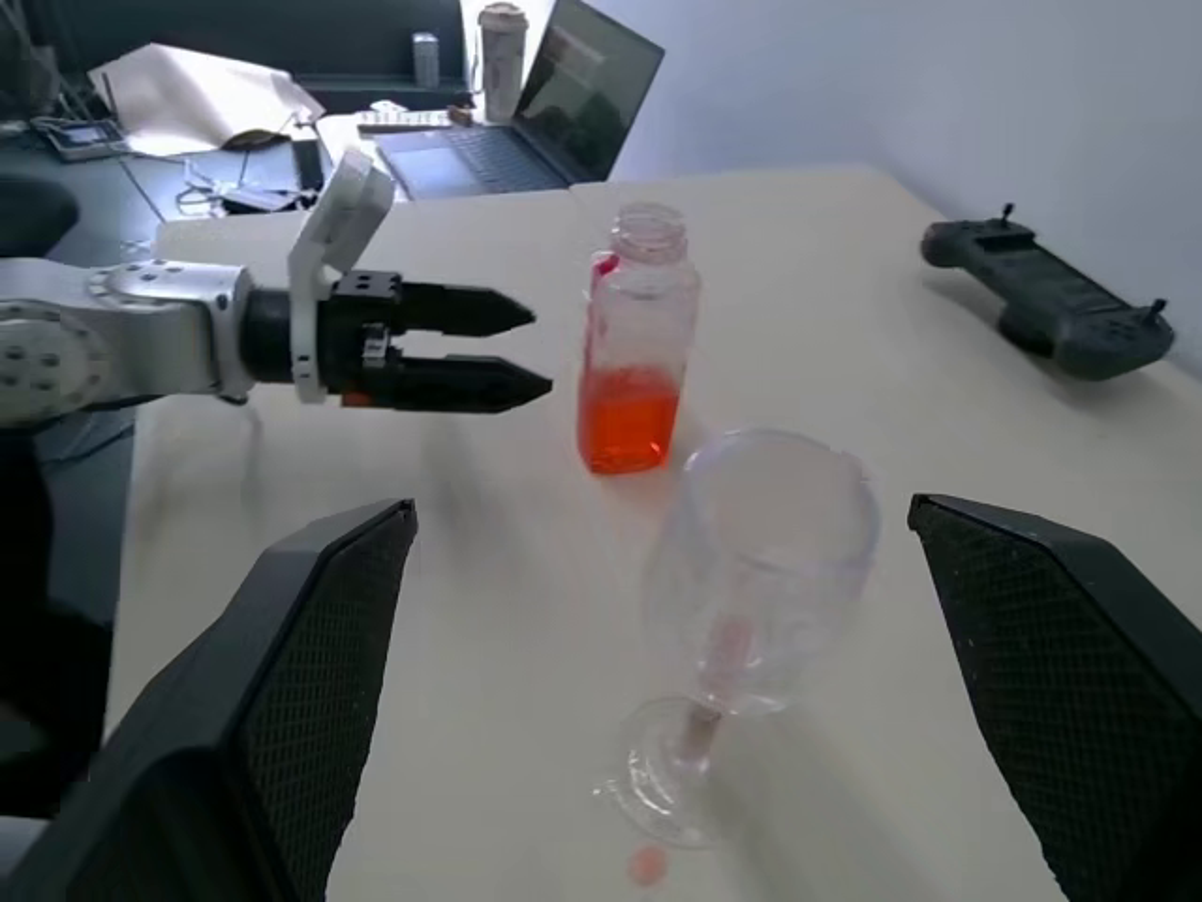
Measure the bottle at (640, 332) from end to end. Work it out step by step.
Actual span ~ 15.8 cm
Edges: (624, 472), (655, 205)
Span in pixels = sqrt((655 - 624)**2 + (472 - 205)**2) = 269 px
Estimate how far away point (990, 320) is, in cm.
63.6
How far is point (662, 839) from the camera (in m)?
0.30
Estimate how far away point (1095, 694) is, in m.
0.07
